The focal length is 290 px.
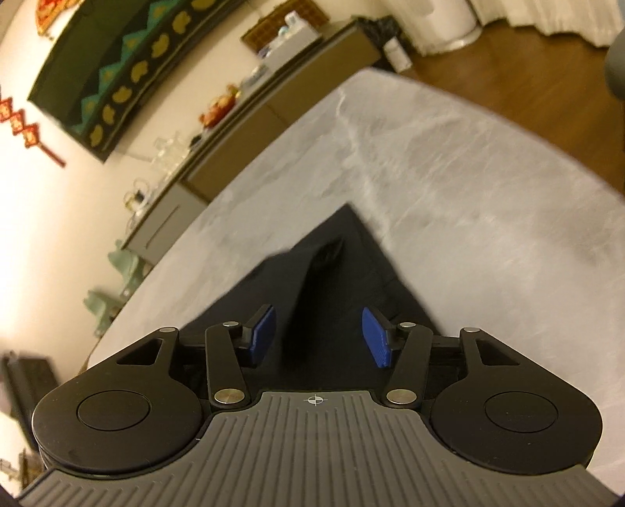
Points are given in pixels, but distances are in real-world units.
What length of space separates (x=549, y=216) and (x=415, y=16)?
4.550ft

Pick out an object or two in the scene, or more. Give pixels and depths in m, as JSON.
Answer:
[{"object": "dark wall hanging", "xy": [117, 78], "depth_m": 1.068}, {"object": "table", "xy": [469, 187], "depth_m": 0.174}, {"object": "dark garment", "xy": [332, 265], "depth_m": 0.207}, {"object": "sideboard", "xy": [234, 156], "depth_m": 1.287}]

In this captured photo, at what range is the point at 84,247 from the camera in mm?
1746

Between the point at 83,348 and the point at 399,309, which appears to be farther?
the point at 83,348

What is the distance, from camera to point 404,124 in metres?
0.257

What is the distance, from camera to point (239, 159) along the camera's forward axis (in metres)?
1.298

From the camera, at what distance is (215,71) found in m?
1.284

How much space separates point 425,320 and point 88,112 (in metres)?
1.896

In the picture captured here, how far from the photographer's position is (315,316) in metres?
0.189

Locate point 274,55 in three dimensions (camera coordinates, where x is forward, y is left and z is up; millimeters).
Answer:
(1009, 190, 829)

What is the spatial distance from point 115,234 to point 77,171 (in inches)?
22.44

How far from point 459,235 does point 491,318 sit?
57 mm

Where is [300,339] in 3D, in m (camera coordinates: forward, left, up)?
(0.185, 0.013, -0.057)

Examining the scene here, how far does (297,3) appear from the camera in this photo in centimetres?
107.6

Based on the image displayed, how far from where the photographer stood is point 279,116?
1191mm

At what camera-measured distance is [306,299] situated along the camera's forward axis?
0.201 m

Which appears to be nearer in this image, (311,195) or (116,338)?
(311,195)

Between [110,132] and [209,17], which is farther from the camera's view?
[110,132]
